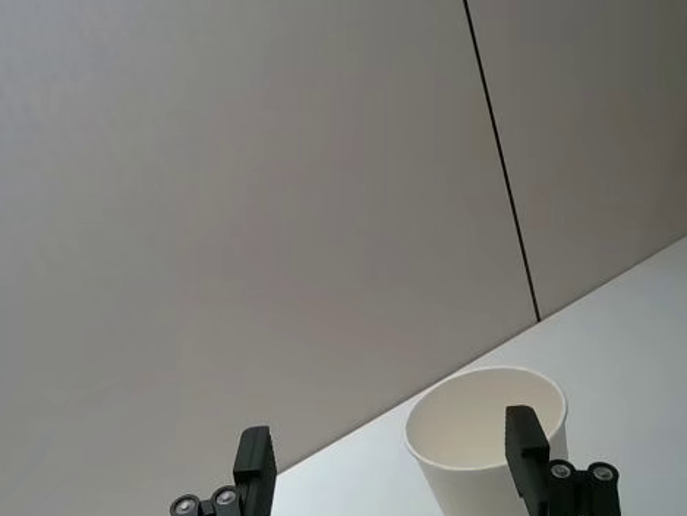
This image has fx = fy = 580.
<question>Can you see whether the spot at x=639, y=361 or the spot at x=604, y=122 is farther from the camera?</question>
<answer>spot at x=604, y=122</answer>
<question>I need to know if the spot at x=560, y=37 is closer than 40 inches to the camera.</question>
<answer>Yep</answer>
<question>Give me the range from the camera to the spot at x=260, y=144. I need it in inches.</question>
<answer>17.5</answer>
